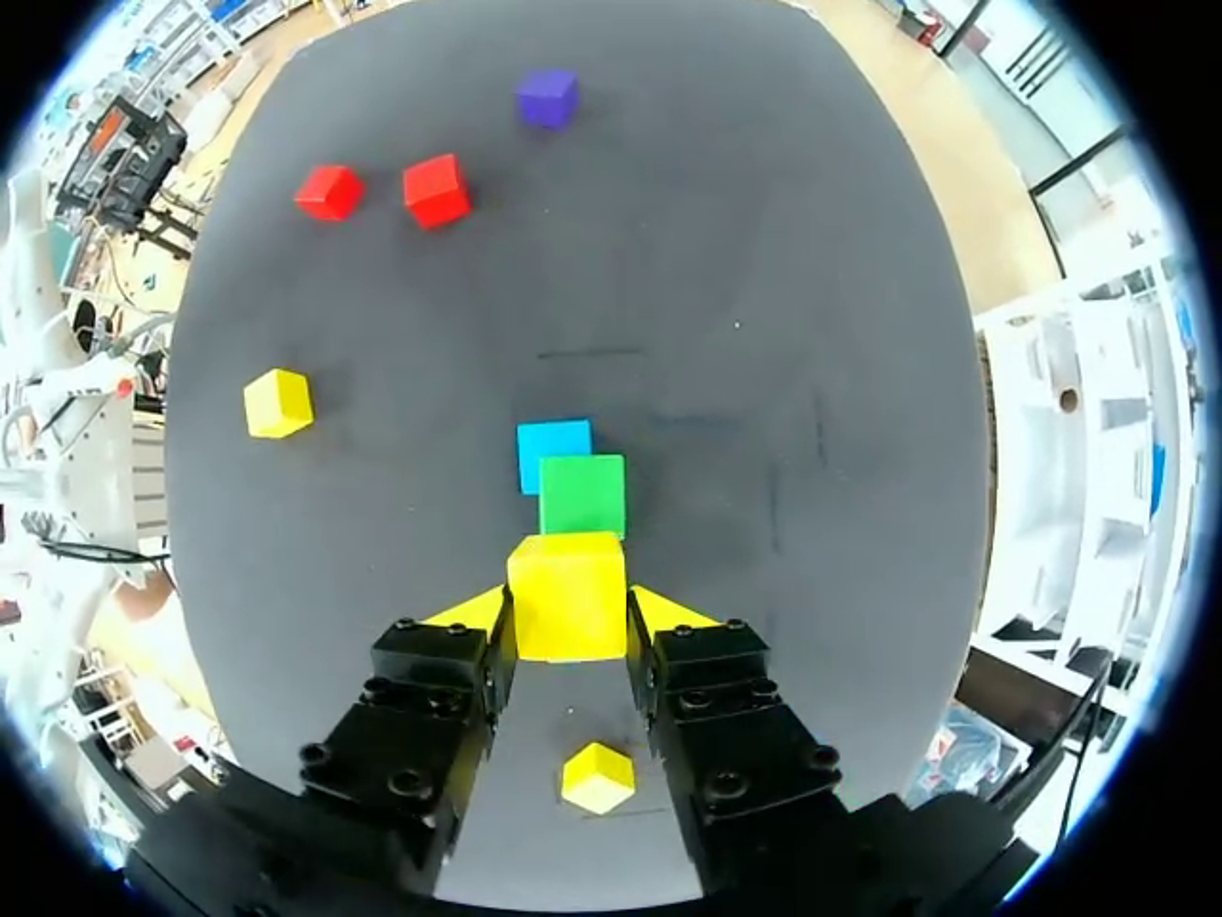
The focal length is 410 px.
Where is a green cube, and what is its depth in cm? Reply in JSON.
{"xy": [583, 486], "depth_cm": 13.8}
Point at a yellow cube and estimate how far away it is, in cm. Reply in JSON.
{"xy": [277, 409], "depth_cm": 17.0}
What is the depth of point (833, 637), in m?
0.191
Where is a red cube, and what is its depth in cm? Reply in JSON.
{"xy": [434, 186], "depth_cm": 17.5}
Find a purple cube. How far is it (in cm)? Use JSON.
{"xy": [548, 100], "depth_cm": 17.9}
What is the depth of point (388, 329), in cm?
20.1
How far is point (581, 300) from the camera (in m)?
0.200
